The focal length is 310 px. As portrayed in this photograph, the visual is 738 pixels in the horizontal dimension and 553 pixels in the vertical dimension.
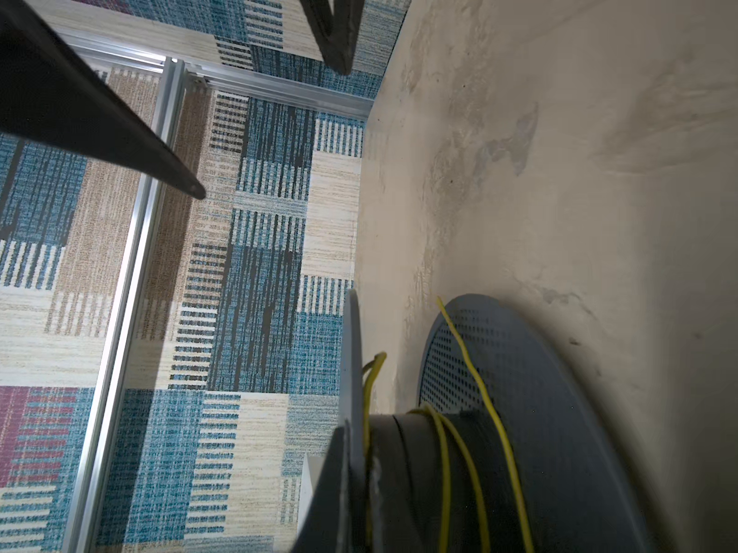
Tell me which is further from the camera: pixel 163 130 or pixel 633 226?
pixel 163 130

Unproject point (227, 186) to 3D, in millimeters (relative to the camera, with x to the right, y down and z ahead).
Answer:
(-283, -167, 608)

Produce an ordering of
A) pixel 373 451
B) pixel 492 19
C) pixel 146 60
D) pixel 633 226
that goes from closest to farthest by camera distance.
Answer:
pixel 373 451, pixel 633 226, pixel 492 19, pixel 146 60

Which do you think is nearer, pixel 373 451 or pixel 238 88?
pixel 373 451

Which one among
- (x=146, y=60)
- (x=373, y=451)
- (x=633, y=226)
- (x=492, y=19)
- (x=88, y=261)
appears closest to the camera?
(x=373, y=451)

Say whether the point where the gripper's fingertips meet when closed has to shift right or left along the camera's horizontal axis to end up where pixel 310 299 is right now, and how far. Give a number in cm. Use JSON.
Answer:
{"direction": "left", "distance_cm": 11.5}

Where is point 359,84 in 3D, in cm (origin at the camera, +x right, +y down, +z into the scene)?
(-2.1, -37.5, 63.5)

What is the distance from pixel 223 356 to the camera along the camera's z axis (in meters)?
0.563

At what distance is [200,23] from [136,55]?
15.9cm

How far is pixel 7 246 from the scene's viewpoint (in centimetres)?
49.4

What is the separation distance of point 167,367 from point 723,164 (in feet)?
2.166

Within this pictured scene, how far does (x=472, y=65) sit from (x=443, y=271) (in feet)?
0.476

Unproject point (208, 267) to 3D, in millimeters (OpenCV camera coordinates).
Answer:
(-304, -17, 579)

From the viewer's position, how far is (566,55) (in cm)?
14.2

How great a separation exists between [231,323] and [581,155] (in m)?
0.578

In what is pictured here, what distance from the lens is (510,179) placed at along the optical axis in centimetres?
17.4

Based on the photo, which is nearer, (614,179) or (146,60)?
(614,179)

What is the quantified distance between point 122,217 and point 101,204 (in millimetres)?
42

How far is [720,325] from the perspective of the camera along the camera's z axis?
0.085 metres

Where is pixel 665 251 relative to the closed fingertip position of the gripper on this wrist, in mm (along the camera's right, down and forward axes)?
(95, -56, 3)

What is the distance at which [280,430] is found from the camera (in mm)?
565

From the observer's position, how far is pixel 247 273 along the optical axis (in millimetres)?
594

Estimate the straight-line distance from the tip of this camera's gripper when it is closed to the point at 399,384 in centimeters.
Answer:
22.4

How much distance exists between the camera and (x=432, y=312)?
0.254 m

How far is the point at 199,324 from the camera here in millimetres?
561

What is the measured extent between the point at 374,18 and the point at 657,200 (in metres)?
0.554

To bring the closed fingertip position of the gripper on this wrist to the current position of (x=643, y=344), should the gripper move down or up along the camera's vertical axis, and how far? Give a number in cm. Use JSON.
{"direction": "up", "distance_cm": 2.8}
